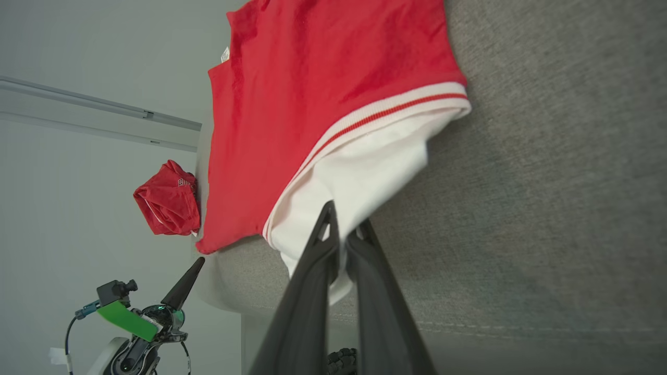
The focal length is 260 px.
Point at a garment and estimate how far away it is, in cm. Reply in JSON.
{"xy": [165, 199], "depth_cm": 46.2}
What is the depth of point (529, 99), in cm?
9.6
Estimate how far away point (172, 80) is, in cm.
80.7
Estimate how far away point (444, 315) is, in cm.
13.3
